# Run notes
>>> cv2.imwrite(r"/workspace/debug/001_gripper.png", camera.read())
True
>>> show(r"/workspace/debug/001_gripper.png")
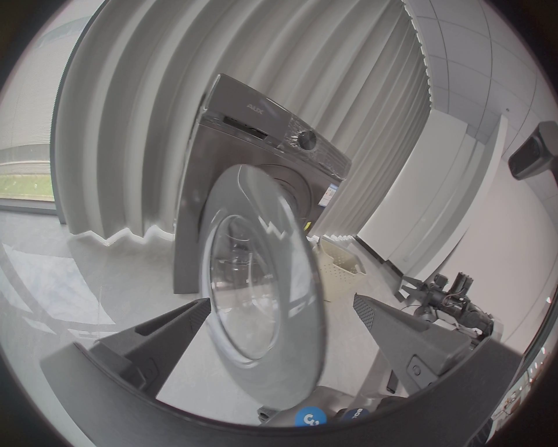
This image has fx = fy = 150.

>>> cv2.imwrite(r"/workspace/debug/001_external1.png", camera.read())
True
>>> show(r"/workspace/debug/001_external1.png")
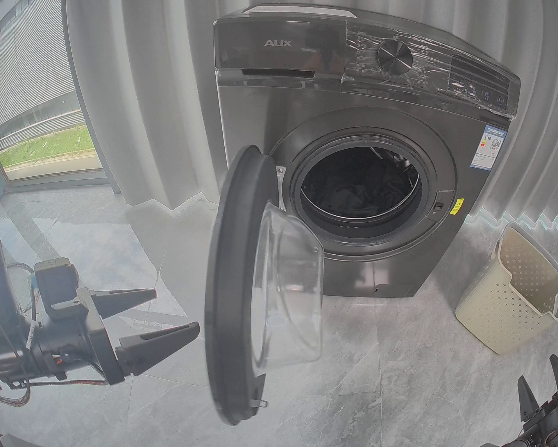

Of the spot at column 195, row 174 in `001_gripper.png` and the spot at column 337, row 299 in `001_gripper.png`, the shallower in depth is the spot at column 195, row 174 in `001_gripper.png`.
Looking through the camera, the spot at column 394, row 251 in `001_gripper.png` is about 223.0 centimeters away.
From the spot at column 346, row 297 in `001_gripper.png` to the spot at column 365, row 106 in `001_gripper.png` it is 157.8 centimeters.
